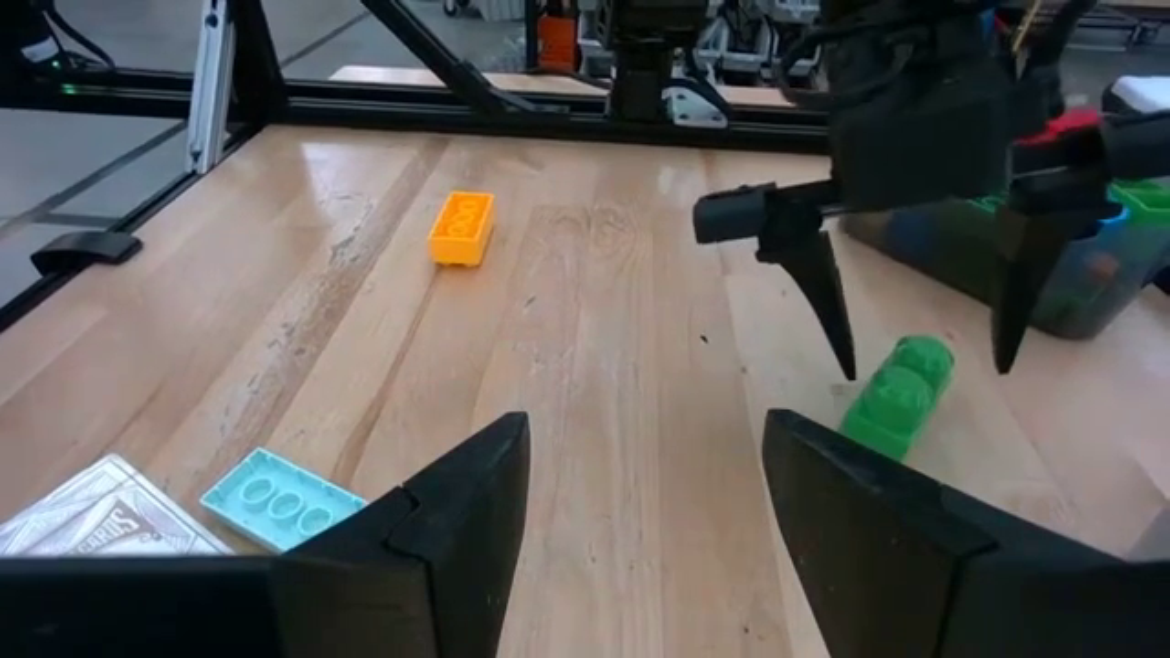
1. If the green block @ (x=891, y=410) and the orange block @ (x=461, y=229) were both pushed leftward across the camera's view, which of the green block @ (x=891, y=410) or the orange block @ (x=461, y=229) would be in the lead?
the orange block
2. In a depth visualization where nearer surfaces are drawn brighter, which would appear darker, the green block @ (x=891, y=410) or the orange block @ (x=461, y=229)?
the orange block
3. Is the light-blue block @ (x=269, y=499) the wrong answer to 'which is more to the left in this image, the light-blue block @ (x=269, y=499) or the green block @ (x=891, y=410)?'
no
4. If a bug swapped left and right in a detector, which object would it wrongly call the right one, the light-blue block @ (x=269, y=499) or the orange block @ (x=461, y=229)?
the light-blue block
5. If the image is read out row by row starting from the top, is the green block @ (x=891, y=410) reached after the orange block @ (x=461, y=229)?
yes
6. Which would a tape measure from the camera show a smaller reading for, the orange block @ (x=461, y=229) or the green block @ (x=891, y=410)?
the green block
